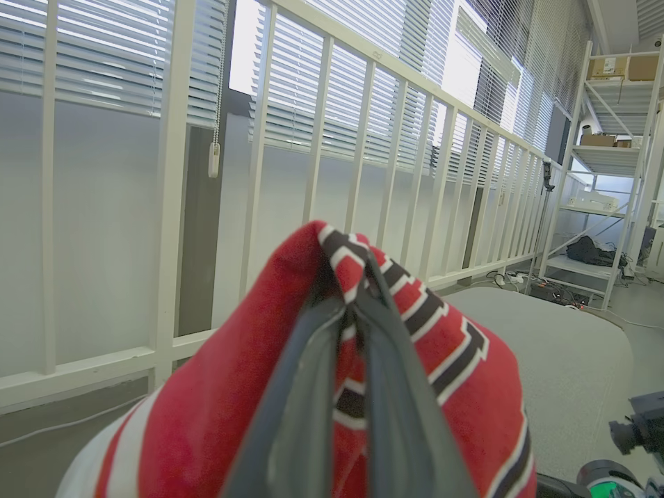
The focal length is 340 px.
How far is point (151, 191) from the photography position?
875mm

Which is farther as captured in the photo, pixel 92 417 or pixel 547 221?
pixel 547 221

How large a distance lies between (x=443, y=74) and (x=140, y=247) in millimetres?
1567

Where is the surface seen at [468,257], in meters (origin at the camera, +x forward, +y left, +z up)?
(2.084, -0.843, -0.052)

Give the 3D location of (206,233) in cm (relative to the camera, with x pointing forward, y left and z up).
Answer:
(95.1, 35.2, 4.5)

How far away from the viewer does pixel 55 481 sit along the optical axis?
1.920 ft

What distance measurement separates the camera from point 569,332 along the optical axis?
2.887ft

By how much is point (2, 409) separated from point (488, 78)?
2.442 metres

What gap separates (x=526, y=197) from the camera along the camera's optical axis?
263.5 centimetres

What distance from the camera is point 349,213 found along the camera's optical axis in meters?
1.136

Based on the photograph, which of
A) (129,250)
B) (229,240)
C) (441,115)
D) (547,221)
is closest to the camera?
(129,250)

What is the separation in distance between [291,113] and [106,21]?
1.684ft

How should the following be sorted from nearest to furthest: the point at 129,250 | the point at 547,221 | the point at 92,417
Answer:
the point at 92,417, the point at 129,250, the point at 547,221

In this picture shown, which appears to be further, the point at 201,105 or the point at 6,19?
the point at 201,105

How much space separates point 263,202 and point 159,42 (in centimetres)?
52.4

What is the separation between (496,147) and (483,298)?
131.6cm

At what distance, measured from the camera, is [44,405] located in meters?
0.767

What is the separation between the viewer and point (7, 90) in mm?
594

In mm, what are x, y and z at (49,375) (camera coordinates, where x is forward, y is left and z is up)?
(597, 506, -227)

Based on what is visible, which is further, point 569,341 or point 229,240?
point 229,240

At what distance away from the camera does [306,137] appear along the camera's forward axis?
1101 millimetres

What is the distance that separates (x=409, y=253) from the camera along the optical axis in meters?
1.485

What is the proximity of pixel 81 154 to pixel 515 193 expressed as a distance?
2543mm
